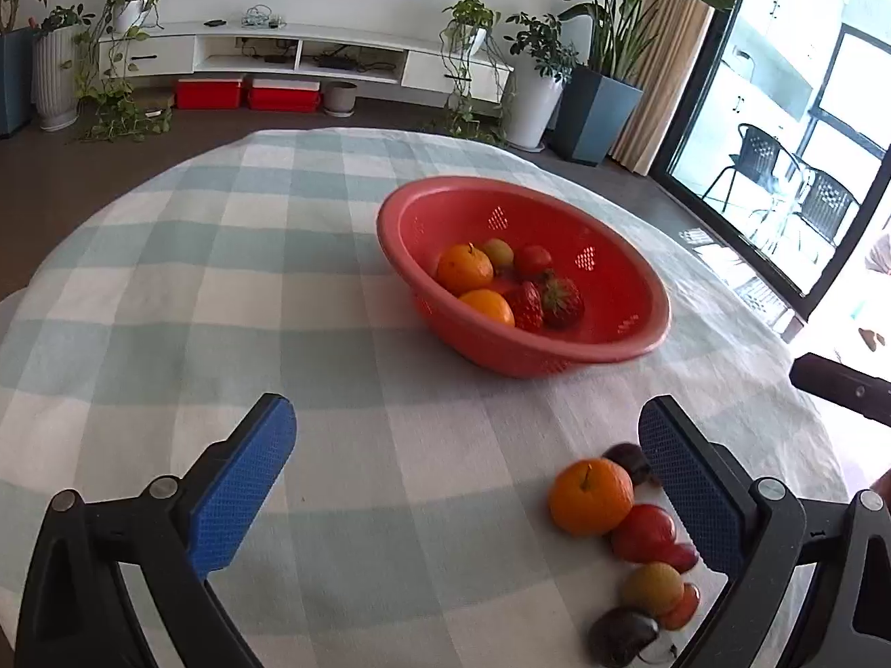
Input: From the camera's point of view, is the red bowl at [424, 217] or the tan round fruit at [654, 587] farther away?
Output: the red bowl
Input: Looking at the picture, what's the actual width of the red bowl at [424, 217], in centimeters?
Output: 17.6 cm
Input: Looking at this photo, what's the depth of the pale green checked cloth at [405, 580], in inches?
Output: 5.5 in
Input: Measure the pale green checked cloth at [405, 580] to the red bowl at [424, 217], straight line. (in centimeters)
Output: 23.3 cm
